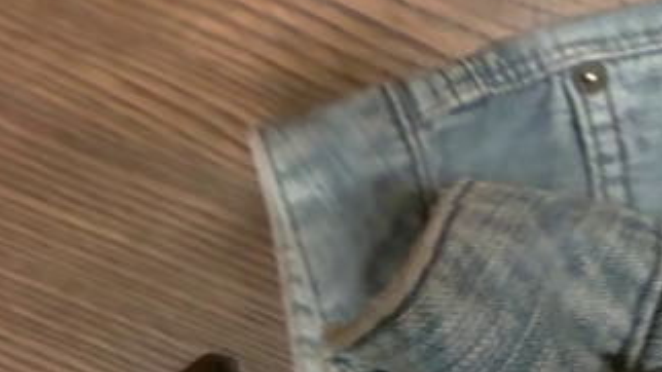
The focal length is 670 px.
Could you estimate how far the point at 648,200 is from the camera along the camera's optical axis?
0.189 meters

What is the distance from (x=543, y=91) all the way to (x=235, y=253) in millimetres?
103

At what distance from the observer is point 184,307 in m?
0.207

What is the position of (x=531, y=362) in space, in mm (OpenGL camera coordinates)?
(41, -36, -134)

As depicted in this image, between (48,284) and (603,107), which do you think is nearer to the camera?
(603,107)

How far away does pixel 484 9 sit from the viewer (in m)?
0.191

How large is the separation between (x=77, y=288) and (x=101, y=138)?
0.146ft

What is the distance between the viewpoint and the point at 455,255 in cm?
14.6

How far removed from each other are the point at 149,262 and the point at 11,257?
4.0 centimetres

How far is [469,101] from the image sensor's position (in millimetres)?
192

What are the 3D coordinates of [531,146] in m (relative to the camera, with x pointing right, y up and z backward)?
(0.060, 0.011, -0.192)

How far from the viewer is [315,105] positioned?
198 millimetres

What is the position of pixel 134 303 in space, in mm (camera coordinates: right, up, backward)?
(-56, -34, -209)

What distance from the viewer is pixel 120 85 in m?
0.205

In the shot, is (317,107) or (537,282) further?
(317,107)

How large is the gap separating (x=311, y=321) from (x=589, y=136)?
98 millimetres

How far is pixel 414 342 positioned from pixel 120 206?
10.4 cm

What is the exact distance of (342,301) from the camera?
193mm

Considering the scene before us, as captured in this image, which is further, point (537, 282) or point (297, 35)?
point (297, 35)

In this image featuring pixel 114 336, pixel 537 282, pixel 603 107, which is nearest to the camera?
pixel 537 282

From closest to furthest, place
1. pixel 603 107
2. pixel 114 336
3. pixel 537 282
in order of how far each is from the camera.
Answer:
pixel 537 282, pixel 603 107, pixel 114 336

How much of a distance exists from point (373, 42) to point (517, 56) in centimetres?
4.3

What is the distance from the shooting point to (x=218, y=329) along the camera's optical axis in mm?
207
